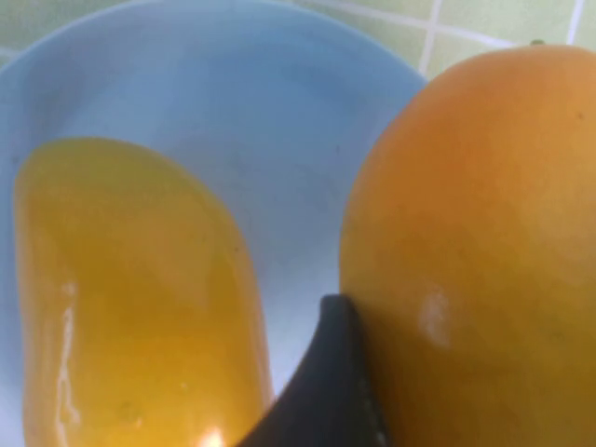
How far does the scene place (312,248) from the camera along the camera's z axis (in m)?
0.190

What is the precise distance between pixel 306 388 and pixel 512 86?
6.6 centimetres

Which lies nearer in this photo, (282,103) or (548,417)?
(548,417)

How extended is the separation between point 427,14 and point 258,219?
3.53 inches

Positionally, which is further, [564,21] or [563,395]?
[564,21]

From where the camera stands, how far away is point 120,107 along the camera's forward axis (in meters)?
0.181

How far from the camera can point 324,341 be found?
9.0 cm

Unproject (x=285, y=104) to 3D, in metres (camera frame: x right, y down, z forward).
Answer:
(-0.002, -0.042, 0.187)

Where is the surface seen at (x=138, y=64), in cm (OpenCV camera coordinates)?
(-4.7, -5.2, 17.6)

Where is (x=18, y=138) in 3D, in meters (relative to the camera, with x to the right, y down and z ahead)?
(-0.083, -0.028, 0.173)

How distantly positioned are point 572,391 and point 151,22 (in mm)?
148

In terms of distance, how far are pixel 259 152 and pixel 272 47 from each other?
33 mm

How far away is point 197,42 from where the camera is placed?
175 mm

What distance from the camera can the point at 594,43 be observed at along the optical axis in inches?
7.77

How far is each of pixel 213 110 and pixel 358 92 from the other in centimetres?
4.8

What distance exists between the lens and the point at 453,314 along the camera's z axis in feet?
0.310

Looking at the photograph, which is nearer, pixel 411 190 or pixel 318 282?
pixel 411 190

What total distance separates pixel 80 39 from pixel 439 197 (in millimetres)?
125

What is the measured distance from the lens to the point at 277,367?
0.630 feet

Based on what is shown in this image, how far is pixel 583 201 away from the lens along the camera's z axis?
93mm

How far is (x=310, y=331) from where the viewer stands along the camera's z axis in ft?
0.629
